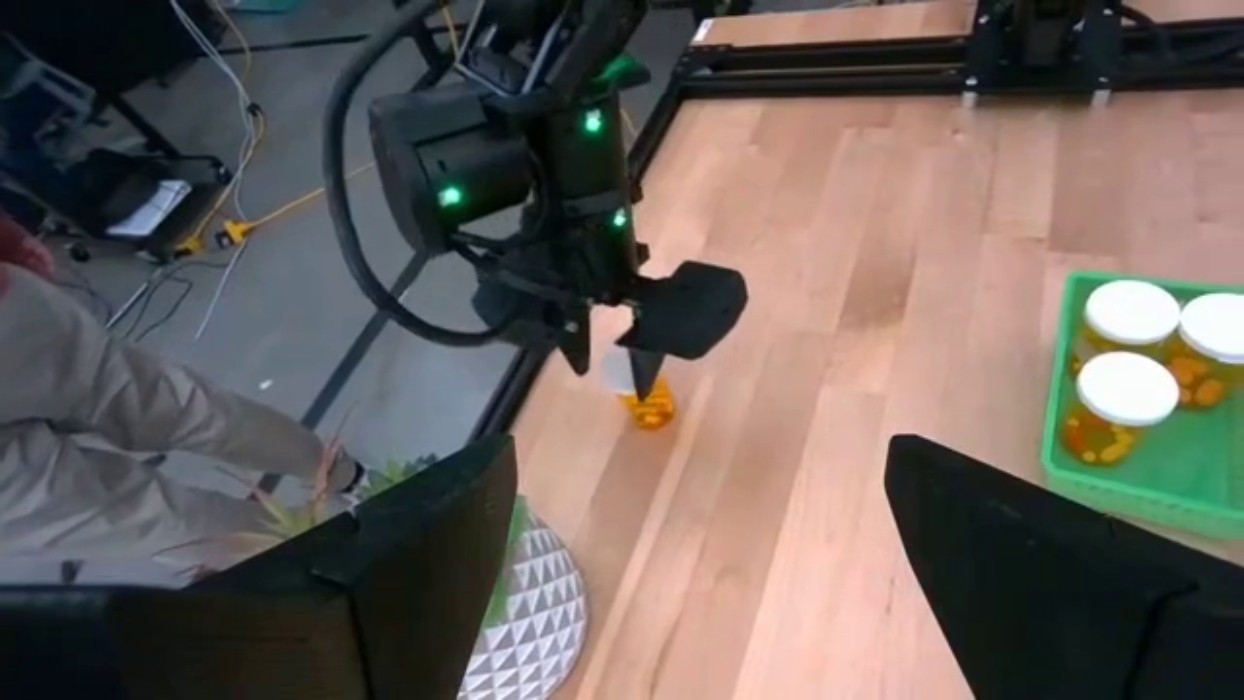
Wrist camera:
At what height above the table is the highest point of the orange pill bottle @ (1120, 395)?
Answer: About 0.070 m.
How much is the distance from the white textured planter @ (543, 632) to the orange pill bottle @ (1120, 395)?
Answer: About 0.355 m.
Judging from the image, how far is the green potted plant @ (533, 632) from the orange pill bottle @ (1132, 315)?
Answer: About 0.401 m.
